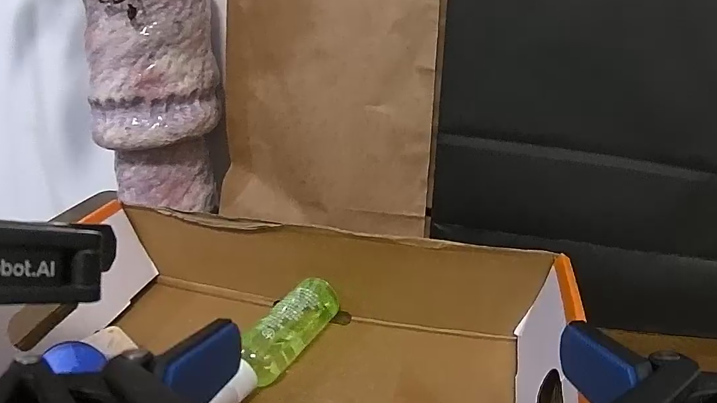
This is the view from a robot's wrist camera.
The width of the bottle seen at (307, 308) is 0.031 m.
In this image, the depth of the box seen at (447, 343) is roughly 0.315 m.
